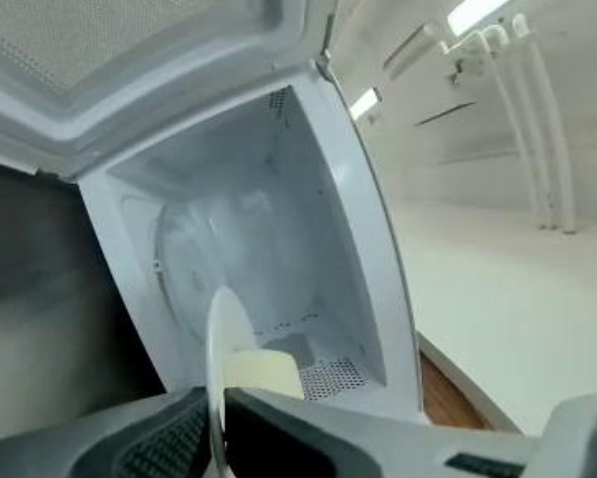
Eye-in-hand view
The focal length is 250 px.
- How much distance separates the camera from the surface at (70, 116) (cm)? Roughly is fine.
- Around 12cm.
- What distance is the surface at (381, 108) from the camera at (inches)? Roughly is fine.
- Around 126in.
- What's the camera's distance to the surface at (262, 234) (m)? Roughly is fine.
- Around 0.47m.
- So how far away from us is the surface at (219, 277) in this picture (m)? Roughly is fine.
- Around 0.42m.
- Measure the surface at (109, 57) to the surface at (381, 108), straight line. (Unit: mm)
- Around 3665mm.
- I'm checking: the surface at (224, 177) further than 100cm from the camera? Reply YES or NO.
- NO.
